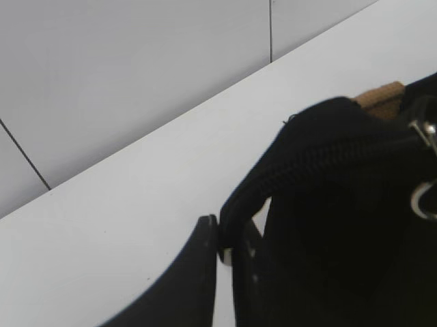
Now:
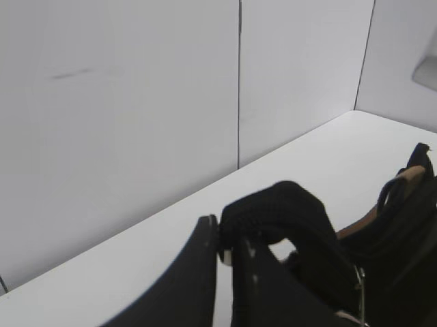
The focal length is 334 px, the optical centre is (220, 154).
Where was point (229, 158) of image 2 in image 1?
[260, 49]
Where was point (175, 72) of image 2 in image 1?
out of view
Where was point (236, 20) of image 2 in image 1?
out of view
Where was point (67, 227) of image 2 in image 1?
[96, 124]
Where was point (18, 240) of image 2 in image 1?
[49, 137]
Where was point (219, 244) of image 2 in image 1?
on the gripper
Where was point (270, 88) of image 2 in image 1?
out of view
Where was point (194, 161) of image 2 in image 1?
[223, 52]
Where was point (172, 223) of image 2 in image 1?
[203, 119]
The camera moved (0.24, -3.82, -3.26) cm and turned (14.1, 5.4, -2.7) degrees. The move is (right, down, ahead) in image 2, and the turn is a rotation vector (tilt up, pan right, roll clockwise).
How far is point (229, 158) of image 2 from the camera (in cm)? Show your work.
Match in image 1: (260, 49)
Lens distortion: small
Corrected for the turn = (260, 49) rotated by (-14.1, -5.4, 2.7) degrees = (230, 136)
Disparity in y = 136 - 158 = -22 px
Pixels from centre = 136 - 154 = -18 px
Depth = (focal length · move down - pixels from centre · move ahead) / disparity = (334 · (-3.82) - (-18) · (-3.26)) / (-22) = (-1275.88 - 58.68) / (-22) = -1334.56 / (-22) = 60.7 cm
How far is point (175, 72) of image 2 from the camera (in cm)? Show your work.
Match in image 1: out of view, so can't triangulate
Depth ≈ 46.6 cm
